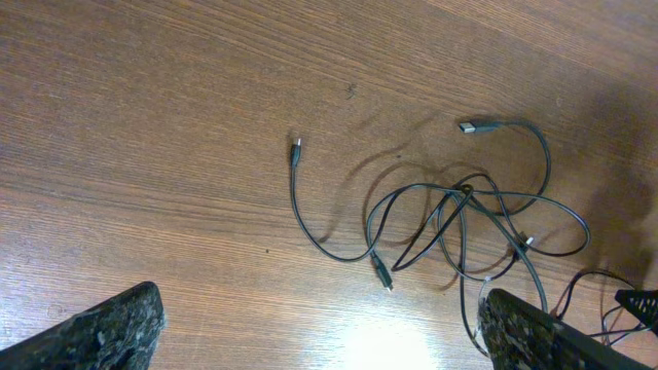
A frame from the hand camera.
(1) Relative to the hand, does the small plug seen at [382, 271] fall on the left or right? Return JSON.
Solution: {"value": "right"}
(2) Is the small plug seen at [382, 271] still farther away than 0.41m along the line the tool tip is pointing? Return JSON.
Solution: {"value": false}
